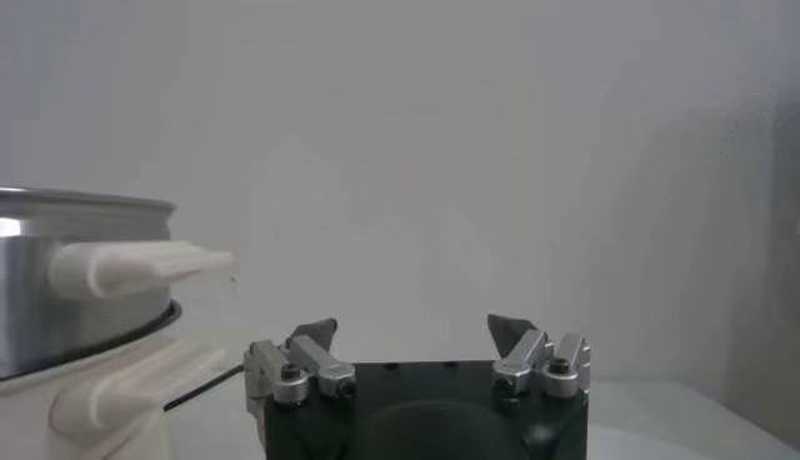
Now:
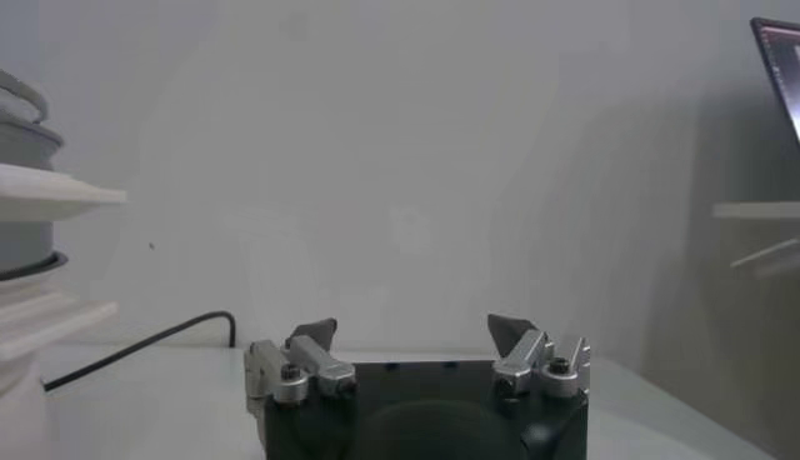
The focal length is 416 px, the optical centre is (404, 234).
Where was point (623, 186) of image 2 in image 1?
[689, 205]
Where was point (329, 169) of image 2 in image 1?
[390, 204]
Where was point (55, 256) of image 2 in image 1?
[172, 306]
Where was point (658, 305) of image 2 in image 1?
[737, 328]
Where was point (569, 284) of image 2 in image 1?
[636, 308]
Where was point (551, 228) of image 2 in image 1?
[614, 251]
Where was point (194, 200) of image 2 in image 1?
[269, 239]
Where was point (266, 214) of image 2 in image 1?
[334, 249]
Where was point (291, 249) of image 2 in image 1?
[357, 281]
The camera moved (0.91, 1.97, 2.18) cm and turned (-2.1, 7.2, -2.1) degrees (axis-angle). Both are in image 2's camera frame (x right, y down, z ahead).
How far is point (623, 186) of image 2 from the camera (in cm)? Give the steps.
Match in image 1: (689, 205)
Lens distortion: small
Corrected for the turn = (689, 205) rotated by (2.1, -7.2, 2.1) degrees = (620, 201)
Parallax in y = 201 - 186 = 15 px
Pixels from centre = 201 - 234 = -33 px
Depth = (focal length * move down - pixels from centre * move ahead) / parallax = (416 * 1.97 - (-33) * 2.18) / 15 = (819.52 - (-71.94)) / 15 = 891.46 / 15 = 59.4 cm
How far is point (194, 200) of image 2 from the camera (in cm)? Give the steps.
Match in image 1: (269, 239)
Lens distortion: small
Corrected for the turn = (269, 239) rotated by (2.1, -7.2, 2.1) degrees = (209, 217)
Parallax in y = 217 - 200 = 17 px
Pixels from centre = 217 - 234 = -17 px
Depth = (focal length * move down - pixels from centre * move ahead) / parallax = (416 * 1.97 - (-17) * 2.18) / 17 = (819.52 - (-37.06)) / 17 = 856.58 / 17 = 50.4 cm
